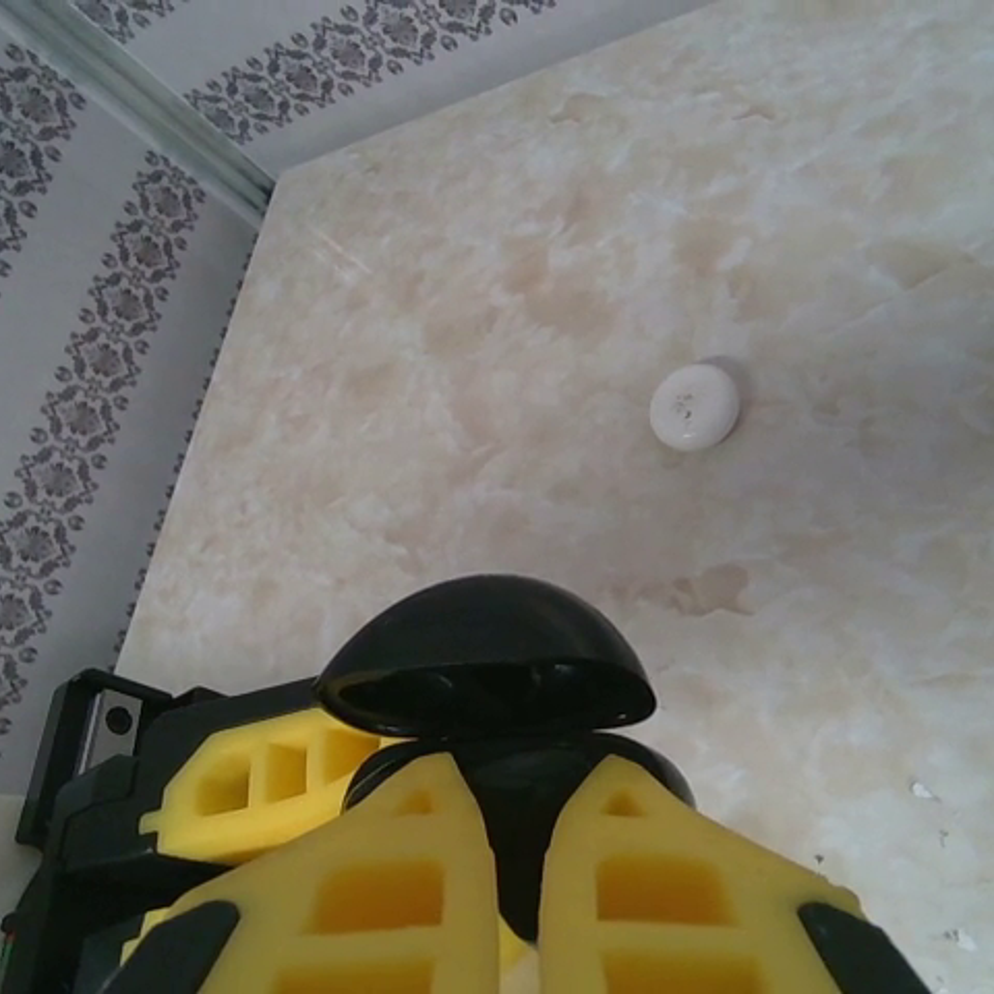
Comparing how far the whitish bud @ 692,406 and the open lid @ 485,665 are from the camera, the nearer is the open lid.
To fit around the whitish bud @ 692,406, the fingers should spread 1.9 inches.
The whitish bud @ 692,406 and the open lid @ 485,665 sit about 14.1 inches from each other.
